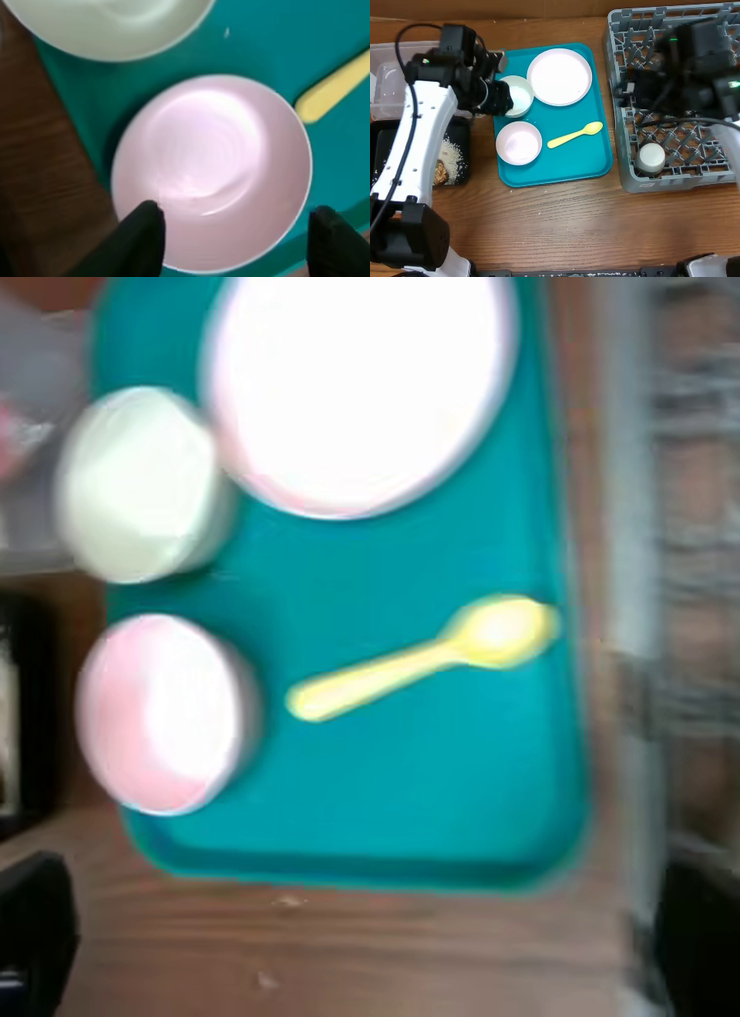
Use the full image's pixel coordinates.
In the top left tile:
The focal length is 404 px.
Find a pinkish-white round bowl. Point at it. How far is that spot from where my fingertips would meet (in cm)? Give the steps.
Where the fingertips would meet: pixel (233, 221), depth ≈ 9.5 cm
Pinkish-white round bowl: pixel (210, 163), depth ≈ 27.0 cm
Ahead = object depth - fingertip depth = 27.0 - 9.5 = 17.5 cm
Right of the fingertips ≈ -1.7 cm
Down from the fingertips ≈ 2.3 cm
Straight-line distance = √(ahead² + right² + down²) = √(17.5² + (-1.7)² + 2.3²) = 17.7 cm
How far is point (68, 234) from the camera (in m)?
0.262
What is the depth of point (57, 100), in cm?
25.1
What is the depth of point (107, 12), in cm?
24.7
